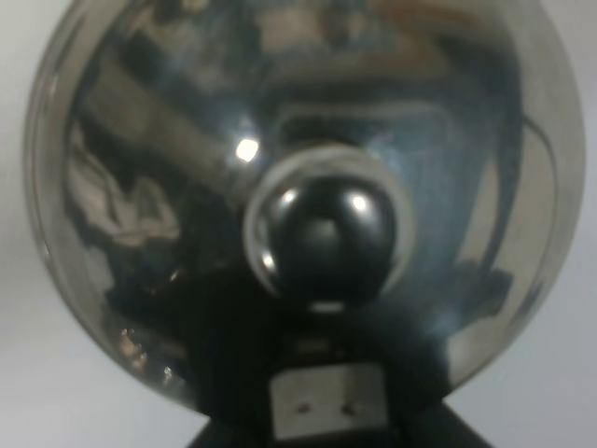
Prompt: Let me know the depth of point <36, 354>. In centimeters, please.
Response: about 26.3cm

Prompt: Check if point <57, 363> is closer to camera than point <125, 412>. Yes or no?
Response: yes

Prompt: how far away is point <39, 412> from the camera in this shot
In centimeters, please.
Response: about 28.9cm

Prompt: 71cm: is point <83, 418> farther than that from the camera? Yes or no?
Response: no

